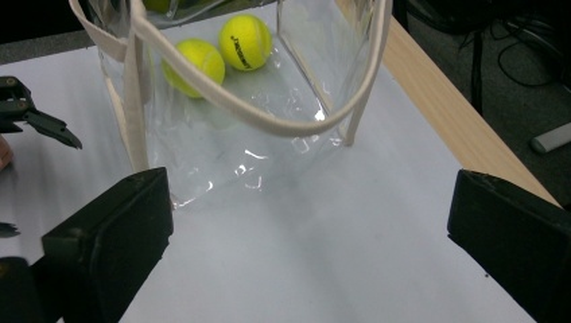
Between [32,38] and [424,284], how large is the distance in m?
1.427

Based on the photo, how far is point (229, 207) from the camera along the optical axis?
310 mm

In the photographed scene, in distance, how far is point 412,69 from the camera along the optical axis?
44.0 centimetres

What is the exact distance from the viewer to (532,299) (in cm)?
6.7

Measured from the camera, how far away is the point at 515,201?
7.1cm

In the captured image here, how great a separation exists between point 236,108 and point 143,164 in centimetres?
12.8

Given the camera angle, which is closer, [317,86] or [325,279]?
[325,279]

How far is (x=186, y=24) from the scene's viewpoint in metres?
0.409

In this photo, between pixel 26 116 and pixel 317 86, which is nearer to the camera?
pixel 26 116

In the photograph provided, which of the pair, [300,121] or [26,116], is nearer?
[26,116]

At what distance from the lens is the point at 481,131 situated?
0.400m

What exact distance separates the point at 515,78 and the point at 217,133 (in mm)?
1539

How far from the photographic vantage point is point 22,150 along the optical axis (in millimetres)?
323

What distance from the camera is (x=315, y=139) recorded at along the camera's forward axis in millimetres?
356

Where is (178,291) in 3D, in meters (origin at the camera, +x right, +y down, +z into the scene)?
(-0.099, 0.121, 0.272)

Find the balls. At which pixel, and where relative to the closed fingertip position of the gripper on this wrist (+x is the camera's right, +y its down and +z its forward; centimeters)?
(245, 43), offset (-5.6, -15.3, 24.5)

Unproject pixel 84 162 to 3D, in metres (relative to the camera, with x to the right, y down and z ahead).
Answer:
(-0.222, 0.000, 0.322)

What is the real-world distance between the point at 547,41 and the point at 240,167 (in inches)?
72.46
